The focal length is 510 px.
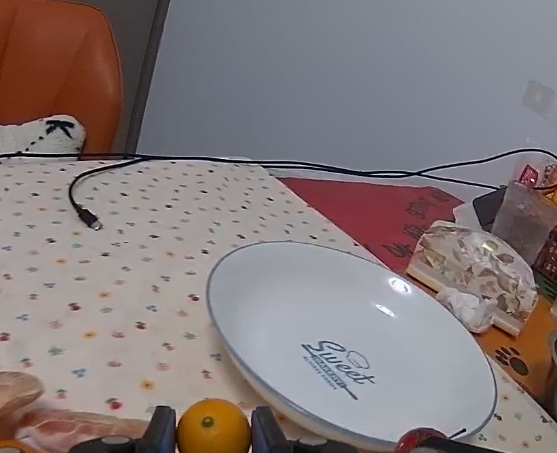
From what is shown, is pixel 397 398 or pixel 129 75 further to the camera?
pixel 129 75

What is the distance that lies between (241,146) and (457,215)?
0.84m

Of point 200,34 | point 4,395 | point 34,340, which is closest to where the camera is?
point 4,395

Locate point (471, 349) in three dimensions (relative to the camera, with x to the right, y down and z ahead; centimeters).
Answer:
(14.5, 8.6, 34.8)

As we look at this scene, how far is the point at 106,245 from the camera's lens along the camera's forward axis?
38.6 centimetres

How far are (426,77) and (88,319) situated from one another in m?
0.91

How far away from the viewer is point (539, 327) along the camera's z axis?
1.757ft

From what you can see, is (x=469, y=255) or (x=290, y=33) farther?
(x=290, y=33)

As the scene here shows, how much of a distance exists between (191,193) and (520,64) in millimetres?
694

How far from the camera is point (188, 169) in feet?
1.93

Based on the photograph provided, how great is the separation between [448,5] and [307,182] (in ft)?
1.86

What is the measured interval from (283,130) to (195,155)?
40.3 centimetres

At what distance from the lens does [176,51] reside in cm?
166.5

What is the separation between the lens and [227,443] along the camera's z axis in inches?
5.32

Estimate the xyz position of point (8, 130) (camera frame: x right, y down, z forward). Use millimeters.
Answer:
(-431, -170, 733)

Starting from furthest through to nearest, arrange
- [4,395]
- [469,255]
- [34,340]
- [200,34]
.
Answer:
[200,34] > [469,255] > [34,340] > [4,395]

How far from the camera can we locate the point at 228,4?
4.777 feet

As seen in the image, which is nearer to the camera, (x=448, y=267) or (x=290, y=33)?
(x=448, y=267)

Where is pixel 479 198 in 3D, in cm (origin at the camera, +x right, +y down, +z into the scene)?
(29.9, -4.8, 71.0)

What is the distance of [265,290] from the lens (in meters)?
0.36

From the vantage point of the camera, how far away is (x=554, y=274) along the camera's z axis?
0.70 metres

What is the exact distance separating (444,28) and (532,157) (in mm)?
323

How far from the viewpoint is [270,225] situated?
1.717 feet
